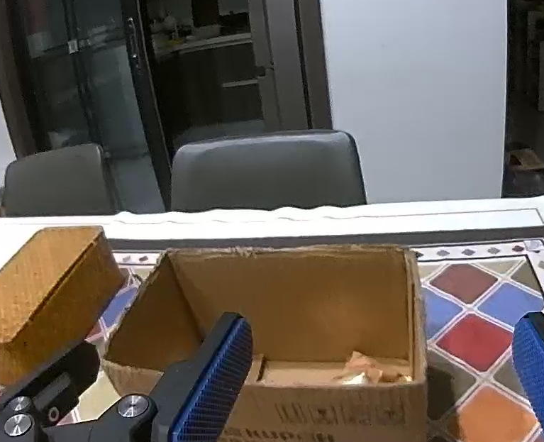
I'd like the distance from the camera to point (508,306).
a) 0.45 m
b) 0.81 m
=> a)
Camera distance of point (144,134)?
a) 1.00 m
b) 3.30 m
c) 1.82 m
d) 0.55 m
=> c)
Point (394,10) is how far from the camera?
a) 0.55 m
b) 2.63 m
c) 5.76 m
d) 1.20 m
=> d)
Of the two, point (282,99) and point (421,33), which is closest to the camera?
a) point (282,99)
b) point (421,33)
=> b)
depth of point (406,47)
a) 9.11 m
b) 2.43 m
c) 4.70 m
d) 1.25 m
=> d)
Let me know the depth of point (274,154).
a) 1.57 m
b) 0.80 m
c) 3.09 m
d) 6.10 m
=> b)
Determine the distance from point (508,306) to point (406,47).
a) 0.51 m
b) 1.04 m
c) 0.25 m
=> b)
